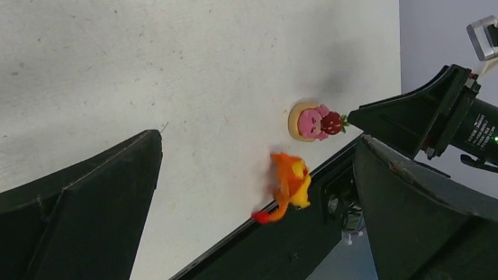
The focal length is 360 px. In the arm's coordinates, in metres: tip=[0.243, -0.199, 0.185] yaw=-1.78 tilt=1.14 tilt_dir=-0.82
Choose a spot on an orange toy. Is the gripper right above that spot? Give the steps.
Orange toy: pixel (291, 191)
Where the gripper would land: (79, 115)
Error right in the picture ≈ 0.230 m
Error up in the picture ≈ -0.103 m
Picture right, in the arm's axes = (cos(yaw), sin(yaw)) = (cos(-1.78), sin(-1.78)) = (-0.208, -0.978)
Picture up, in the arm's axes = (-sin(yaw), cos(yaw)) = (0.978, -0.208)
Move = error right · picture right + error up · picture up = 0.230 · (-0.208, -0.978) + (-0.103) · (0.978, -0.208) = (-0.149, -0.204) m
Goal = tip + move = (0.243, -0.199) + (-0.149, -0.204) = (0.094, -0.403) m
Length of the move = √((-0.149)² + (-0.204)²) = 0.253 m
Lined up (within 0.02 m)? 0.253 ≥ 0.02, so no
